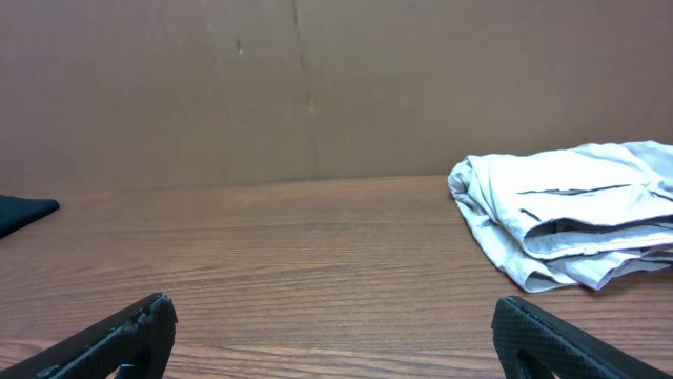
<question>depth from camera for the grey cloth @ column 566, row 210
Give it in cm. Return JSON.</question>
<answer>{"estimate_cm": 36.3}</answer>
<question>I need to center on the grey cloth @ column 566, row 210. Shift left or right? Return JSON.</question>
<answer>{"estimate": "right"}</answer>
